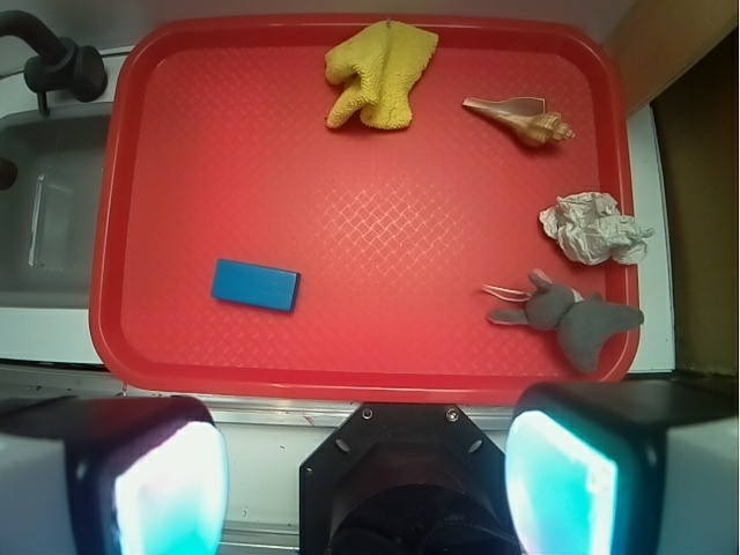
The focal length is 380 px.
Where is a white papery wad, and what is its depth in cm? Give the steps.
Pixel: (591, 228)
Edge pixels: (572, 260), (616, 203)
Span in pixels = sqrt((616 - 572)^2 + (260 - 203)^2) = 72 px
Real span ≈ 5.5 cm
Distance from the camera = focal length * real span / span in pixels = 380 * 5.5 / 72 = 29.0 cm
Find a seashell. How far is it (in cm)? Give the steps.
Pixel: (524, 120)
Edge pixels: (510, 131), (531, 97)
Span in pixels = sqrt((531 - 510)^2 + (131 - 97)^2) = 40 px
Real span ≈ 3.4 cm
Distance from the camera = focal length * real span / span in pixels = 380 * 3.4 / 40 = 32.3 cm
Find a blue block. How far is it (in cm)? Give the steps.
Pixel: (257, 285)
Edge pixels: (213, 278), (296, 293)
Span in pixels = sqrt((296 - 213)^2 + (293 - 278)^2) = 84 px
Real span ≈ 6.9 cm
Distance from the camera = focal length * real span / span in pixels = 380 * 6.9 / 84 = 31.2 cm
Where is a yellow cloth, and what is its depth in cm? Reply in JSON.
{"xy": [378, 73], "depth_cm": 30.1}
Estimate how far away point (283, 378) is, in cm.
29.4
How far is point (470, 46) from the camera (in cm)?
32.4
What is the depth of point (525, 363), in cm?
29.8
